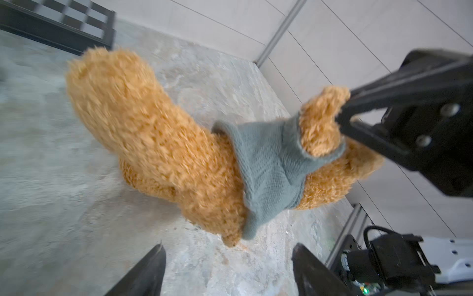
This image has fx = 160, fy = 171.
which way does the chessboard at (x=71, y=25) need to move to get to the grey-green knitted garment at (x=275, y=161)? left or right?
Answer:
Right
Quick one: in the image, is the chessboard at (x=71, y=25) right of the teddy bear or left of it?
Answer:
Left
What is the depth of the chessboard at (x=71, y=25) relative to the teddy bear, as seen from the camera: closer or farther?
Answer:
Farther
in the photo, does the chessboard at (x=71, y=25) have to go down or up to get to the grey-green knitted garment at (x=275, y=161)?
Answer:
Down
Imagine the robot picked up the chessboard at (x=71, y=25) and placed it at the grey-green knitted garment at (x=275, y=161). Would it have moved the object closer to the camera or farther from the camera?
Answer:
Closer
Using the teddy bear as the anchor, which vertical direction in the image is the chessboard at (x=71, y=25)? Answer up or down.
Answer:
Up
